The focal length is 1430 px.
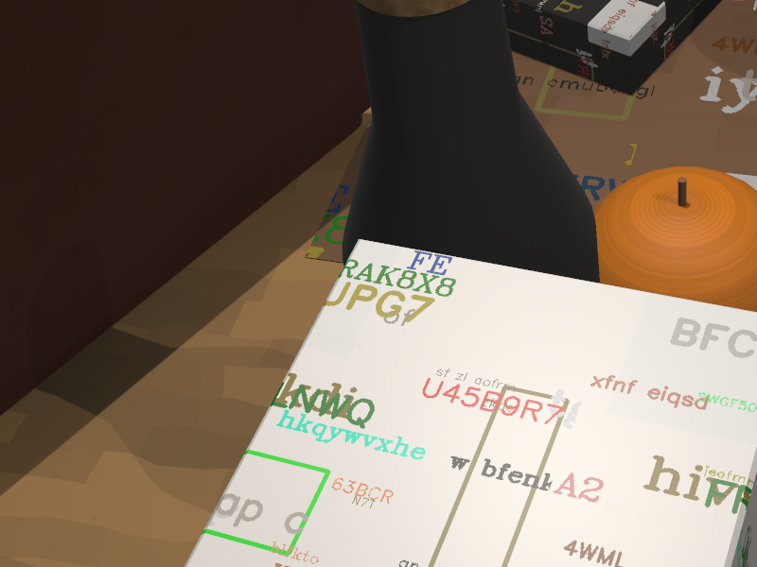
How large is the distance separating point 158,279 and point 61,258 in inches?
2.49

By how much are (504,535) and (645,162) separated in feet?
1.184

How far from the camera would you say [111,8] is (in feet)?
1.337

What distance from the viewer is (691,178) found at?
1.445ft

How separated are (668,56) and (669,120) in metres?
0.037

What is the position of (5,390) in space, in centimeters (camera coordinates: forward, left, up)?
(49.6, 12.9, -3.7)

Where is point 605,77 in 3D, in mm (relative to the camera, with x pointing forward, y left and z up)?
(565, -90, 82)

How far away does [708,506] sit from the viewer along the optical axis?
193 millimetres

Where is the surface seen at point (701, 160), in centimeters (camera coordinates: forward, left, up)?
(53.3, -12.0, 4.6)

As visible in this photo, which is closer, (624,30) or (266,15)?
(266,15)

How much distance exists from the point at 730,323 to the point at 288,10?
29.6cm

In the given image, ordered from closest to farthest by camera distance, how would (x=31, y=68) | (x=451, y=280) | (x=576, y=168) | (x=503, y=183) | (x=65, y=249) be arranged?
(x=451, y=280)
(x=503, y=183)
(x=31, y=68)
(x=65, y=249)
(x=576, y=168)

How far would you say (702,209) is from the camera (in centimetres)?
42.9

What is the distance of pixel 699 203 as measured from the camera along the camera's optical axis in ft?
1.412

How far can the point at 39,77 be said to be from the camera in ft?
1.321

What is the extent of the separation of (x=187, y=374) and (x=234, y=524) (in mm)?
304

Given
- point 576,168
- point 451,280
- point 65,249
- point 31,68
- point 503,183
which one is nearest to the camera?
point 451,280

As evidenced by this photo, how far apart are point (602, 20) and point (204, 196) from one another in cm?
16.8

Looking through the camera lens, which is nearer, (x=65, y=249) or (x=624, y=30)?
(x=65, y=249)

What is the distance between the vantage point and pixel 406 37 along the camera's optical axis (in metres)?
0.276

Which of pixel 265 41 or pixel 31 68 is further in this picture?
pixel 265 41

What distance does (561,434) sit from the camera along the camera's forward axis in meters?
0.205

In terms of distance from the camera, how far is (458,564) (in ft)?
0.635
